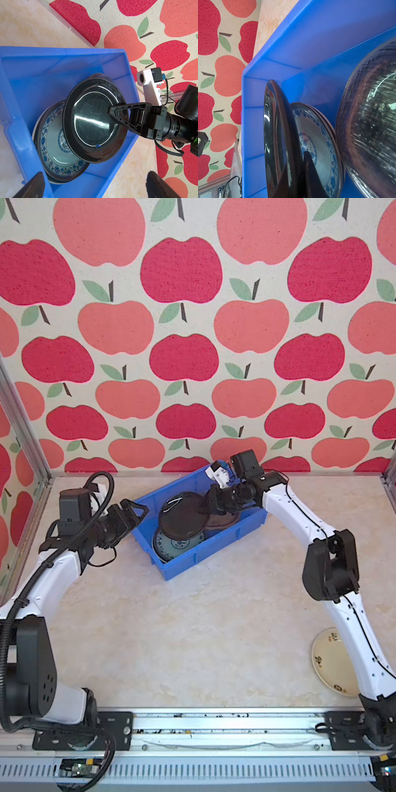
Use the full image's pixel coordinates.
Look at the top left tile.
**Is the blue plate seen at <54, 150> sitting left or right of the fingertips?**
left

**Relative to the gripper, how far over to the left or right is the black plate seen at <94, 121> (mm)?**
left by 1 mm

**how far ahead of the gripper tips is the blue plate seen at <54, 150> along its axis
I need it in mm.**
125 mm

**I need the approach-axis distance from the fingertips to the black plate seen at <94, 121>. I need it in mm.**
155 mm

